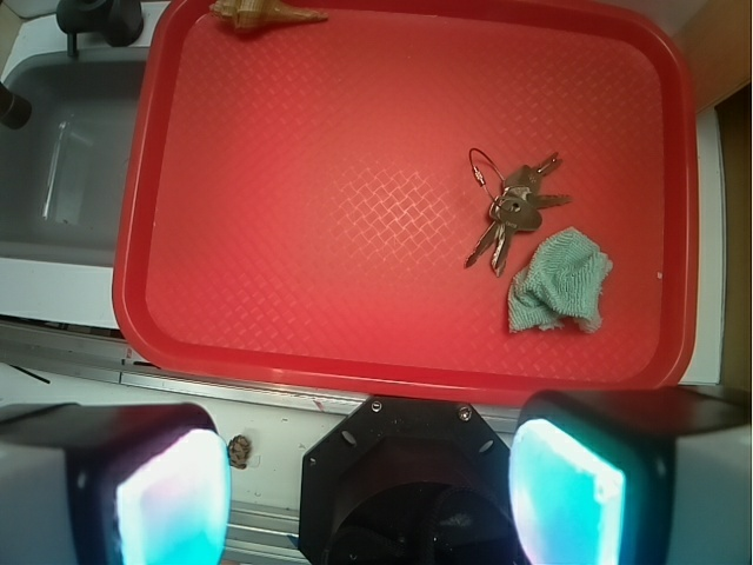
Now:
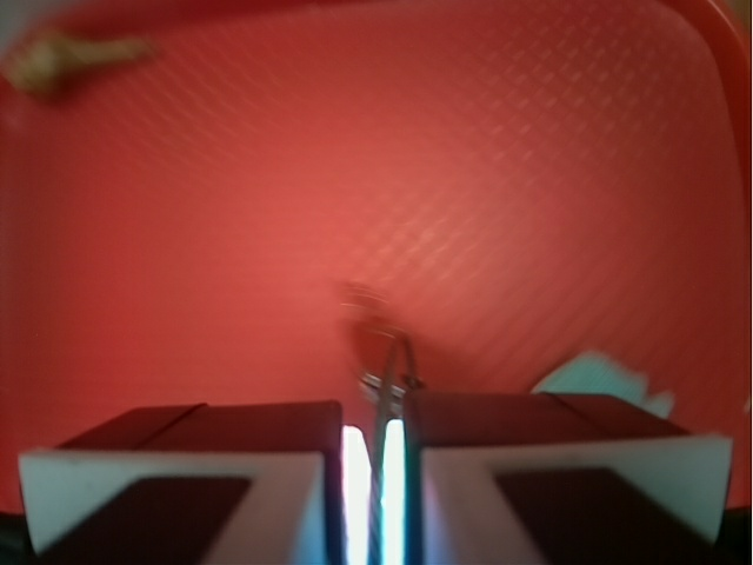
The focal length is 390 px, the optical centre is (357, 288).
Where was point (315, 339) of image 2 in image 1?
[416, 211]
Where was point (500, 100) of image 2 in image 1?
[536, 89]
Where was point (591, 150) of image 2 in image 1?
[583, 124]
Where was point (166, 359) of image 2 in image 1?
[315, 215]
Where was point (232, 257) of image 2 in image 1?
[368, 156]
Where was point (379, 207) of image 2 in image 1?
[462, 138]
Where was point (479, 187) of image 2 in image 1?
[520, 135]
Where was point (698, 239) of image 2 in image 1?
[638, 181]
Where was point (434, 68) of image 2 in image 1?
[501, 64]
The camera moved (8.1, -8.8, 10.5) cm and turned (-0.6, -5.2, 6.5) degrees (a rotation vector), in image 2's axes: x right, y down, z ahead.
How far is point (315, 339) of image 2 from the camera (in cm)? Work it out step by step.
In image 1: (416, 211)
Lens distortion: small
With the camera's turn undone = (416, 211) rotated by (0.6, 5.2, -6.5) degrees = (443, 197)
Shift in y = 197 − 339 = -142 px
Pixels from centre = 197 − 288 = -91 px
Depth = (focal length × move down − pixels from centre × move ahead) / shift = (390 × (-8.8) − (-91) × 10.5) / (-142) = (-3432 − (-955.5)) / (-142) = -2476.5 / (-142) = 17.4 cm
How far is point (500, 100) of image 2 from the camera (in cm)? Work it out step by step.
In image 1: (536, 89)
Lens distortion: too large to triangulate
Depth by eye ≈ 16.7 cm
